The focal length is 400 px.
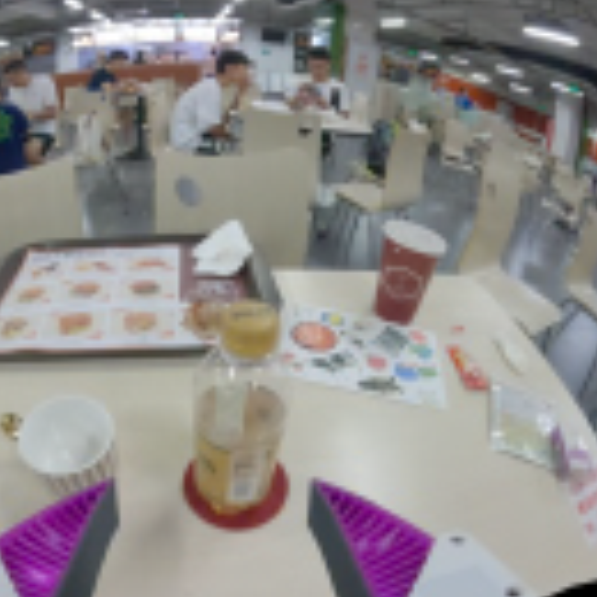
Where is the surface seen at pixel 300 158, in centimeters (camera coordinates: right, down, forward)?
(1.5, -31.5, 86.7)

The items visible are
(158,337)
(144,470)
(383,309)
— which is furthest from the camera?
(383,309)

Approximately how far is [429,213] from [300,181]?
302.1 cm

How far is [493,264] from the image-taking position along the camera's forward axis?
1.563 metres

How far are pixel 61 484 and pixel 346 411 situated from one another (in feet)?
0.919

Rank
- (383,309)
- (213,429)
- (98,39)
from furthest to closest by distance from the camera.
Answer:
(98,39) > (383,309) > (213,429)

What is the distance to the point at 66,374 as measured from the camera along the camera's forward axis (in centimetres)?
37.4

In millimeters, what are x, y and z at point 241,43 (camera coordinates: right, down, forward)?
(-732, -4393, 5805)

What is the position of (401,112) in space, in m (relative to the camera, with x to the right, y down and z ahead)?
(1.736, -2.910, 5.679)

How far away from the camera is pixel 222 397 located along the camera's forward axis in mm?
209

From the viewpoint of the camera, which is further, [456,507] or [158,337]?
[158,337]

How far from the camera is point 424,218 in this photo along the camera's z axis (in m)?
3.425

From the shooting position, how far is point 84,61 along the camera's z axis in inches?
203.89

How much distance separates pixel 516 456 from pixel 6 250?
94.8 cm

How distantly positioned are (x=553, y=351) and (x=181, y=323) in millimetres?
2210

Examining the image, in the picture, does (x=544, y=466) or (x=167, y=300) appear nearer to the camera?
(x=544, y=466)

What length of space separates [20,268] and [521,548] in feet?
2.514

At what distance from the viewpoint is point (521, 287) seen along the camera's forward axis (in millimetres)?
1476

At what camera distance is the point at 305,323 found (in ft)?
1.702

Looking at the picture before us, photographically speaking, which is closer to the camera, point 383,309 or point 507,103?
point 383,309

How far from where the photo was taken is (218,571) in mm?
240

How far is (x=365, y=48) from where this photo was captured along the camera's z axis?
566.1cm

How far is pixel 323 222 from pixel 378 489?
2641mm
